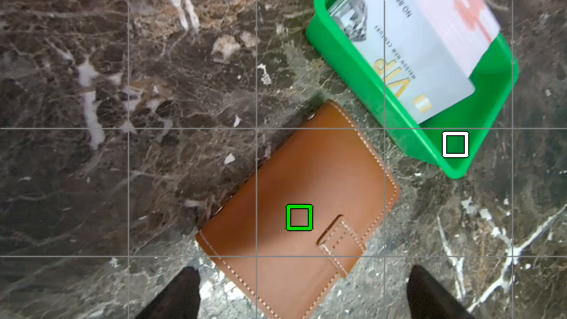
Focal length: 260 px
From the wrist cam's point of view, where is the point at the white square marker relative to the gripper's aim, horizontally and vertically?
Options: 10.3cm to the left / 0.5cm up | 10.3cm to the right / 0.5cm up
10.3cm to the right / 0.5cm up

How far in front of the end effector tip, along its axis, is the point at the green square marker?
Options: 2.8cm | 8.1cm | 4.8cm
4.8cm

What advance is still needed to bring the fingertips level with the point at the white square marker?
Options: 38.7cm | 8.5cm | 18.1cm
8.5cm

